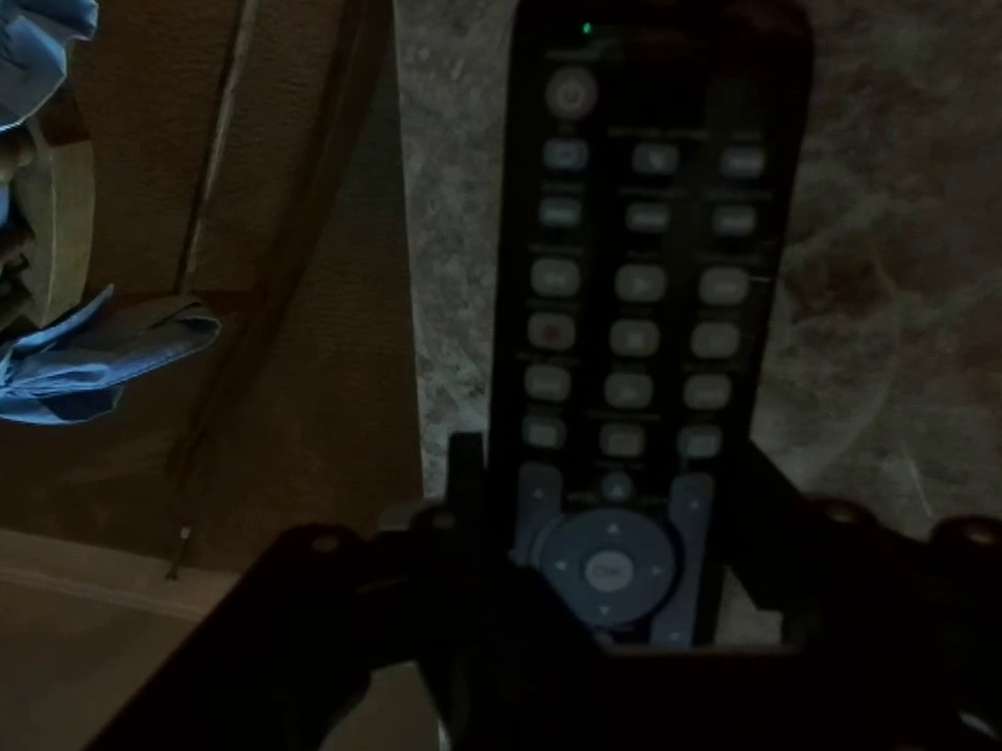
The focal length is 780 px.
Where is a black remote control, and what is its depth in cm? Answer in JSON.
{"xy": [658, 74], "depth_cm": 12.0}
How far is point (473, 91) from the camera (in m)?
0.196
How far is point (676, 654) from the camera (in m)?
0.092
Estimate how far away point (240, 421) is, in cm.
96.0
